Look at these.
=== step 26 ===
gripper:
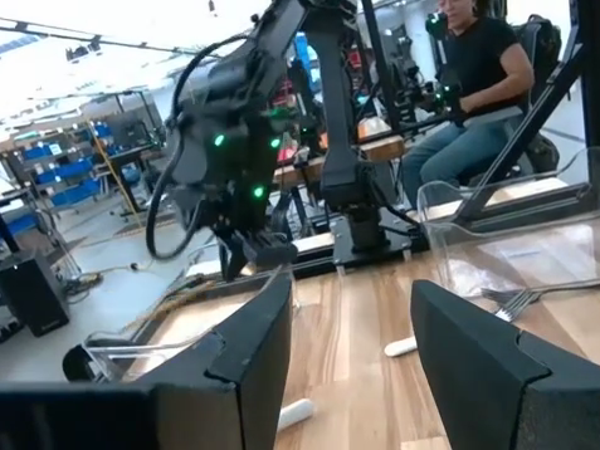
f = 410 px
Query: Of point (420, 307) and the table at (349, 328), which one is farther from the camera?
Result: The table at (349, 328) is the farther one.
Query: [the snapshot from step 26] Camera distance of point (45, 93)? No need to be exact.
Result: 4684 millimeters.
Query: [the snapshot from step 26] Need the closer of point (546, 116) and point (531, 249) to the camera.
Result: That's point (531, 249).
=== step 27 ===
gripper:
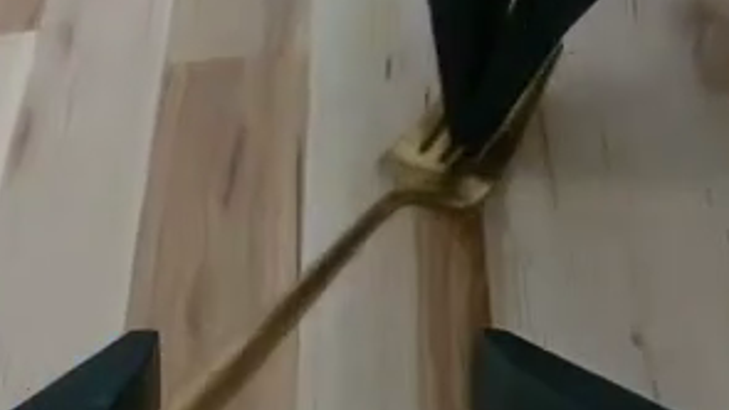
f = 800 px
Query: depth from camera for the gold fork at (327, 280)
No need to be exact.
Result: It's roughly 194 millimeters from the lens.
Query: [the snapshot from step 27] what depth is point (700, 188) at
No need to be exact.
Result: About 200 millimeters.
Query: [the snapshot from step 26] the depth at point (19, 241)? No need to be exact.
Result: It's 3899 millimeters away.
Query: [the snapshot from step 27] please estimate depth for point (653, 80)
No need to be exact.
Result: Estimated at 218 millimeters.
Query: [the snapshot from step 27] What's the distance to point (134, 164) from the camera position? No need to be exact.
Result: 216 millimeters from the camera.
